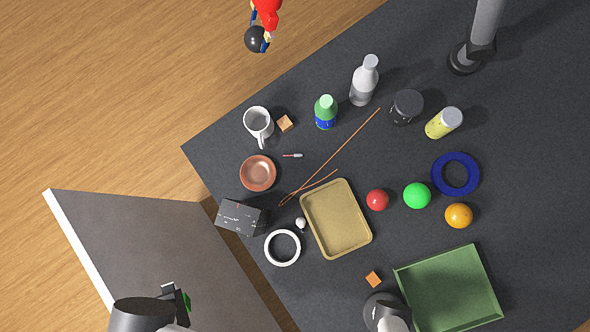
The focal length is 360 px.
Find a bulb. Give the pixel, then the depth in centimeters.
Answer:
(301,223), 93.6 centimeters

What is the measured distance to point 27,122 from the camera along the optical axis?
189.6cm

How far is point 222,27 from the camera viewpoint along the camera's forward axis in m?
1.88

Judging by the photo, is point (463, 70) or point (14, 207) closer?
point (463, 70)

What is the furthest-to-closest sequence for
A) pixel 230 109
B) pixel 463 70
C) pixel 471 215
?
1. pixel 230 109
2. pixel 463 70
3. pixel 471 215

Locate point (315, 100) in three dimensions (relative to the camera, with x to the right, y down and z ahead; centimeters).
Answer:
(5.6, -18.2, 100.3)

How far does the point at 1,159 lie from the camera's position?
1.88 meters

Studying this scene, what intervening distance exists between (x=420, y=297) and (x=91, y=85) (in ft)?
6.11

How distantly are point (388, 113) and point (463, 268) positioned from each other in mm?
439

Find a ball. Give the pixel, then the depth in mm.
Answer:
(417,195), 884 mm

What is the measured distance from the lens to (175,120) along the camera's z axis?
183.5 centimetres

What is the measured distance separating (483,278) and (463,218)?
0.17 m

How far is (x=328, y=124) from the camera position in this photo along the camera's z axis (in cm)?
93.2

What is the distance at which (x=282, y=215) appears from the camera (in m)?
0.97

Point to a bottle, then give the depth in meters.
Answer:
(325,112), 0.850 meters

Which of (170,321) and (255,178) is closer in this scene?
(170,321)

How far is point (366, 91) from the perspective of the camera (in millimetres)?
869

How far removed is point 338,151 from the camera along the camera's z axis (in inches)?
38.42

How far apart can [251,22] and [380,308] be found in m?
0.73

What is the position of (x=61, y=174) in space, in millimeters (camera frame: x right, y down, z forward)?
(-1193, 45, 1844)
